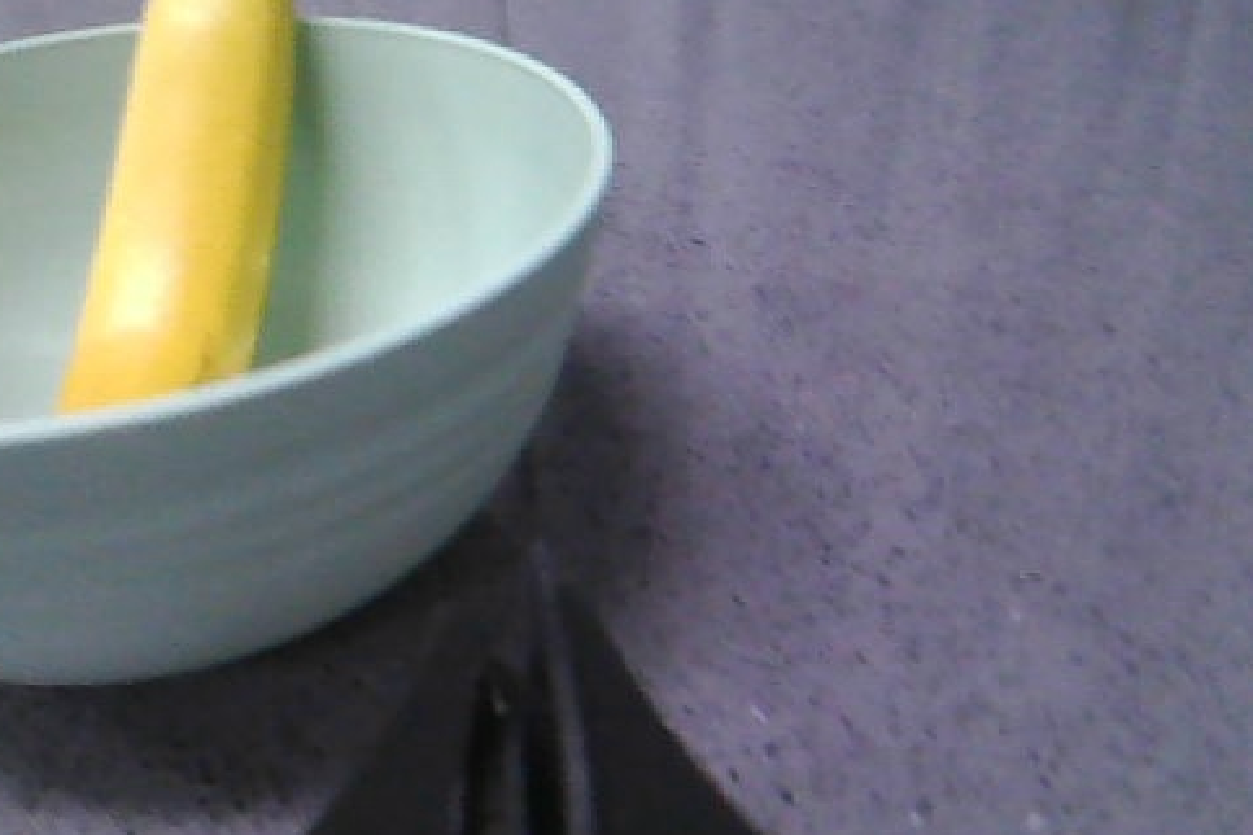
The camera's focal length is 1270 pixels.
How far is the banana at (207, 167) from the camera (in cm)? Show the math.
Physical size ≈ 3.9 cm
Opposite edges: (119, 148), (281, 184)
Size in the image = √((281 − 119)² + (184 − 148)²) = 166 px
Distance = focal length × physical size / size in the image = 1270 × 3.9 / 166 = 29.8 cm
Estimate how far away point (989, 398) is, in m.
0.337
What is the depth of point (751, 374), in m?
0.354
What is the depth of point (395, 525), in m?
0.227
